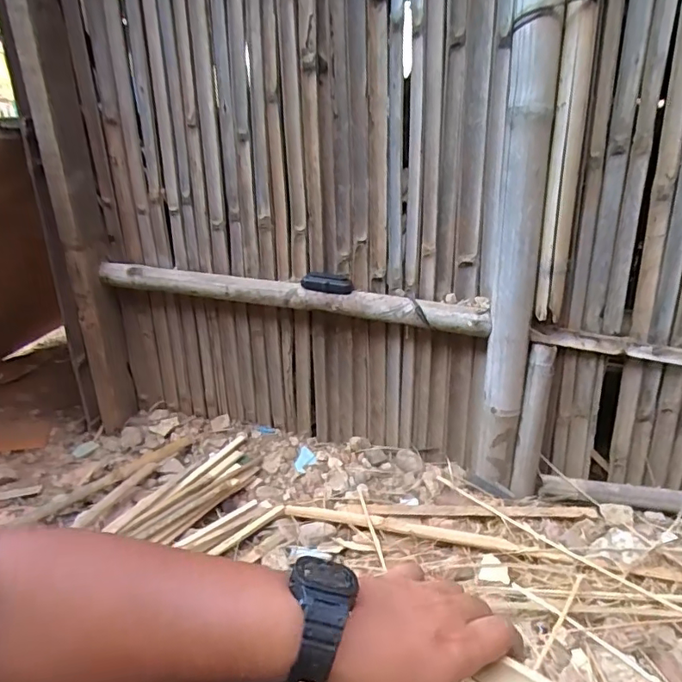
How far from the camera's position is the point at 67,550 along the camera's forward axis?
0.32m

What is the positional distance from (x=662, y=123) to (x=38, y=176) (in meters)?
1.18

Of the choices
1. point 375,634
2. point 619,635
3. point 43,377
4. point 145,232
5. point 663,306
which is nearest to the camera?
point 375,634

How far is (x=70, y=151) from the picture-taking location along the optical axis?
3.769 feet

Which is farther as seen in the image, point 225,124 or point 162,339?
point 162,339

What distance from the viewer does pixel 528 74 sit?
836mm

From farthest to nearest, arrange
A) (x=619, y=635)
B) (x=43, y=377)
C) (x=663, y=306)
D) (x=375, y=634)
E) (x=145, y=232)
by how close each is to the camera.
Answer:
(x=43, y=377), (x=145, y=232), (x=663, y=306), (x=619, y=635), (x=375, y=634)

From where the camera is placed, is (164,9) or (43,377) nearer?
(164,9)

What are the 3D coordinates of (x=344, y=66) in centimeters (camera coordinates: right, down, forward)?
(0.7, -51.6, 96.4)

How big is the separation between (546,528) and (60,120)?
1333 mm

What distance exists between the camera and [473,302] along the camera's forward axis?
1.05 m

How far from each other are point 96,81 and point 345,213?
1.879ft

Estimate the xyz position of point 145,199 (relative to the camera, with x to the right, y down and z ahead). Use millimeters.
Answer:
(-442, -319, 1156)

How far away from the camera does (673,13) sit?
0.80 m

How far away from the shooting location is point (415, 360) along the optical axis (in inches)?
45.26

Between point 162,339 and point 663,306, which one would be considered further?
point 162,339

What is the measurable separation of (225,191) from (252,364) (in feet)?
1.39

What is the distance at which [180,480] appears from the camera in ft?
3.79

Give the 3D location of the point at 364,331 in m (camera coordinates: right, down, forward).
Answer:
(0.053, -0.022, 1.143)

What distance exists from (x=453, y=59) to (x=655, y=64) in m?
0.32

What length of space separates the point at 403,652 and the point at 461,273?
2.752ft

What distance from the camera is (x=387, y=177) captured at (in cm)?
104.7

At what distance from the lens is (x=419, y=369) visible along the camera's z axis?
3.798 feet
